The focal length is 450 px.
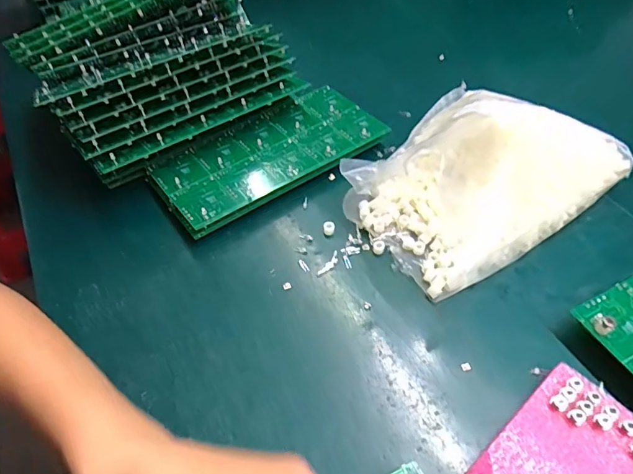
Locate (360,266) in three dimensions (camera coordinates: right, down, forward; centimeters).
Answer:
(3.7, 2.5, 38.8)

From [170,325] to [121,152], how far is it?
0.553ft

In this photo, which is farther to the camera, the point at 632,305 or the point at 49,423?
the point at 632,305

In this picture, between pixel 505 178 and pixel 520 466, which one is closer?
pixel 520 466

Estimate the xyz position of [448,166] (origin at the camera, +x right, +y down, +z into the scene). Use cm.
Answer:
(11.4, -6.0, 40.2)

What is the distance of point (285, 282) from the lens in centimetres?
37.4

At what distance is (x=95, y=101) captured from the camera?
401 millimetres

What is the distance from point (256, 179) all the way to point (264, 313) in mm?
136

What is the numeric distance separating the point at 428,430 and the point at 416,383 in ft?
0.109

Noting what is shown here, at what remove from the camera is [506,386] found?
0.317 m

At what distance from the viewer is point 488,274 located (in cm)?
37.2

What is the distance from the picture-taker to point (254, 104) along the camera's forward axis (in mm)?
462

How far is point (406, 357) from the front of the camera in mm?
332

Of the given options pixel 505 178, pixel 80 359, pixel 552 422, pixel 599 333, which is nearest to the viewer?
pixel 80 359

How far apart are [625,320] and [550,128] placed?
173 mm

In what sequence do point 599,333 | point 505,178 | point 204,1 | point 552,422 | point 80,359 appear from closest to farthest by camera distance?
point 80,359, point 552,422, point 599,333, point 505,178, point 204,1

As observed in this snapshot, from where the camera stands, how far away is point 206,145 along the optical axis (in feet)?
1.539

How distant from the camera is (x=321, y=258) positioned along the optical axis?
1.281 ft

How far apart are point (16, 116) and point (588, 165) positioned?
1.058 metres

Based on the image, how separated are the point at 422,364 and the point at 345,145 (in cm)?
23.2

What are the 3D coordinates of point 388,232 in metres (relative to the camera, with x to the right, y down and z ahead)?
(0.063, -0.003, 0.404)

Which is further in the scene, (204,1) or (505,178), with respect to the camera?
(204,1)

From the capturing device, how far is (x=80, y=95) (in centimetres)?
40.5
